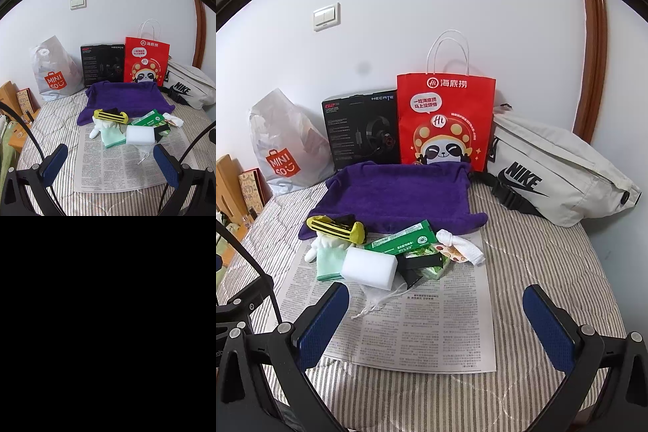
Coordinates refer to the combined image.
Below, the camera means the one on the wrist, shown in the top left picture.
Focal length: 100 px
Between the white rectangular sponge block @ column 140, row 135 and the spot at column 55, row 130, which is further from where the shot was taken?
spot at column 55, row 130
Who is nearer to the camera, the spot at column 89, row 196 or the spot at column 128, row 165?
spot at column 89, row 196
Which sits closer to the camera, the spot at column 104, row 94 or the printed newspaper sheet @ column 122, row 166, in this frame?
printed newspaper sheet @ column 122, row 166
Give me the depth of the spot at column 155, row 161. In m, please. Just the number.
0.24
I wonder if the spot at column 95, row 157 is further away from the camera than the spot at column 77, row 87.
Nope
Find the distance between the printed newspaper sheet @ column 122, row 166 and the white rectangular sponge block @ column 140, row 135. In m, please. Just the number.
0.10
Between the spot at column 128, row 165 and the spot at column 155, row 161, what's the distance? In m, please. Just the number.
0.08
